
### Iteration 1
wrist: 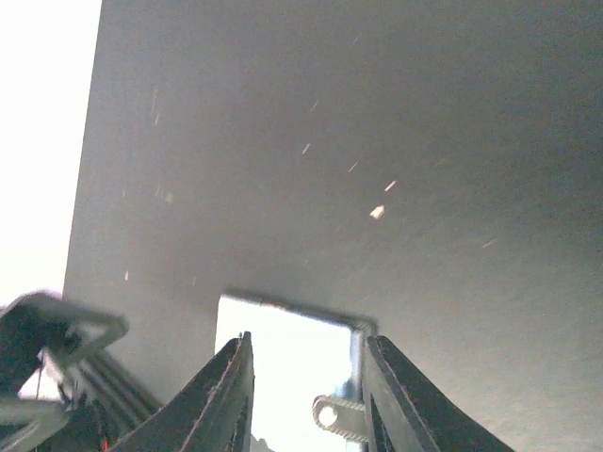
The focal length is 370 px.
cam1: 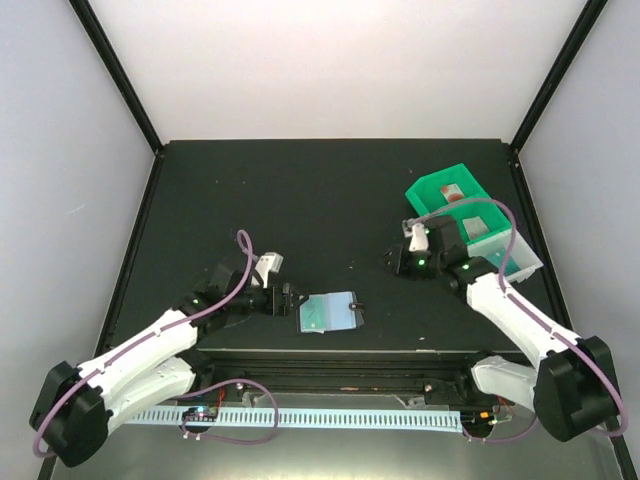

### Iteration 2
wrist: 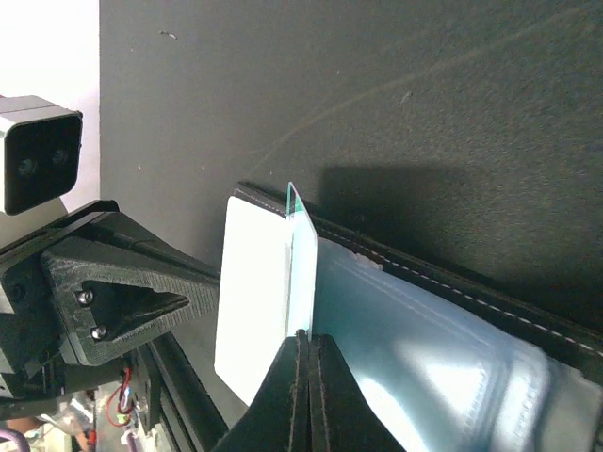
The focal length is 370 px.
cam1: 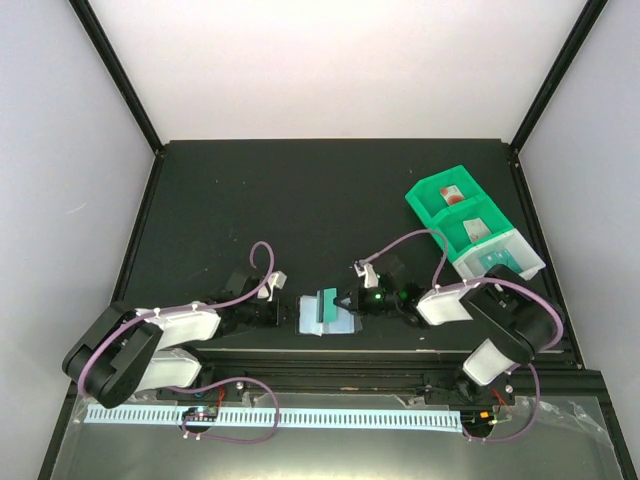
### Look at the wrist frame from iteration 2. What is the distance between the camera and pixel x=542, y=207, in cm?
7.3 cm

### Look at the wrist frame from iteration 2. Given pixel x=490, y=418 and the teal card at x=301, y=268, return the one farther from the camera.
the teal card at x=301, y=268

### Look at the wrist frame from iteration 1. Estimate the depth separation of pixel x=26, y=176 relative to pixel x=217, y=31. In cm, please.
26.4 cm

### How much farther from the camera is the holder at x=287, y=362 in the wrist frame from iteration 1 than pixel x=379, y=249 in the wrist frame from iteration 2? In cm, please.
15.8 cm

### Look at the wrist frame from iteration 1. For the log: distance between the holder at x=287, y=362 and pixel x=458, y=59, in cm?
22.2 cm

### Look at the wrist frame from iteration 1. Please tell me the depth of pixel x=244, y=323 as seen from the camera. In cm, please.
30.0 cm

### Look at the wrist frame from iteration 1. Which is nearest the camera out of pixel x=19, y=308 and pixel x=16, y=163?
pixel x=19, y=308

